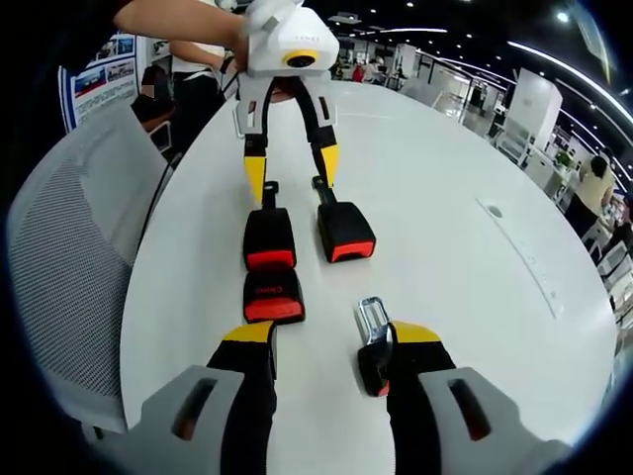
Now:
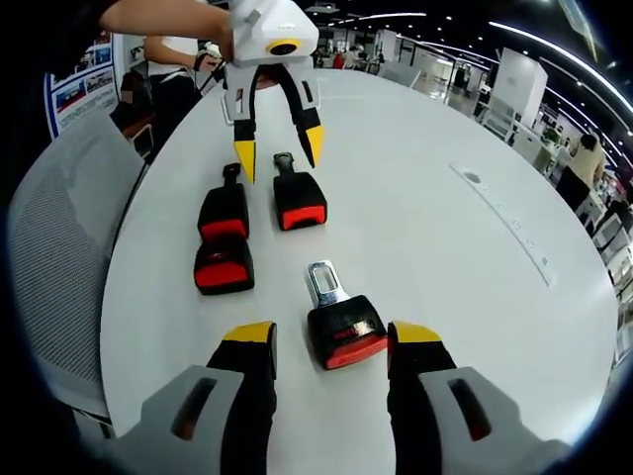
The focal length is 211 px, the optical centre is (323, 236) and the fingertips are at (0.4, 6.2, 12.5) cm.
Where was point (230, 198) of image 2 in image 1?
[275, 224]
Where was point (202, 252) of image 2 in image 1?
[250, 283]
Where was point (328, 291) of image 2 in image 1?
[377, 327]
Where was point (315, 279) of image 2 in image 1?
[364, 315]
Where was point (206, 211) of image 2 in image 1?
[250, 236]
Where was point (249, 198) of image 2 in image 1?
[293, 224]
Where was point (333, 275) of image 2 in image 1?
[381, 312]
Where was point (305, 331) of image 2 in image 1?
[354, 364]
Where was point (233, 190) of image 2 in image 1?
[277, 214]
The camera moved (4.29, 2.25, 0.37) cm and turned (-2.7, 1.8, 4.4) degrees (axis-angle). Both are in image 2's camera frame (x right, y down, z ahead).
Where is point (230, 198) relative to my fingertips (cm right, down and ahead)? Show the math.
Same point in image 1: (275, 224)
Lens distortion: too large to triangulate
Depth ≈ 20.7 cm
Right of the camera ≈ -9.9 cm
Down from the camera ≈ -4.0 cm
Offset = (right, down, depth) − fingertips = (-9.9, -4.0, 20.7) − (0.4, 6.2, 12.5) = (-10.3, -10.2, 8.2) cm
Between the fingers? no
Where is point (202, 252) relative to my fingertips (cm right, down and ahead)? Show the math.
Same point in image 1: (250, 283)
Lens distortion: too large to triangulate
Depth ≈ 16.1 cm
Right of the camera ≈ -10.5 cm
Down from the camera ≈ 1.5 cm
Offset = (right, down, depth) − fingertips = (-10.5, 1.5, 16.1) − (0.4, 6.2, 12.5) = (-10.9, -4.7, 3.6) cm
Between the fingers? no
